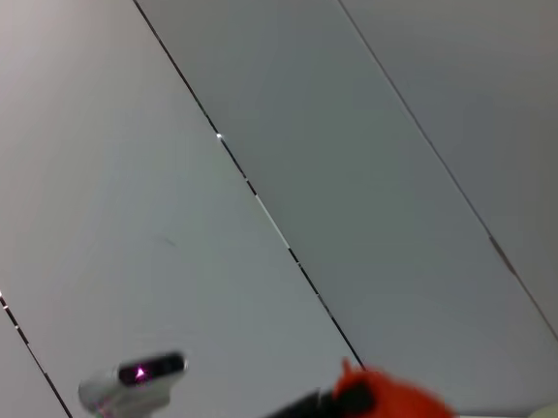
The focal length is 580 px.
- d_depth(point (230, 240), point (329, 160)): 14.6 cm
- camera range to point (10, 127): 82.1 cm
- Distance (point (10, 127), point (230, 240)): 34.3 cm
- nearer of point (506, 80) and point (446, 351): Point (506, 80)
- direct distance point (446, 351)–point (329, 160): 29.2 cm
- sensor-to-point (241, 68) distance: 81.9 cm
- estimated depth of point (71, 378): 77.5 cm
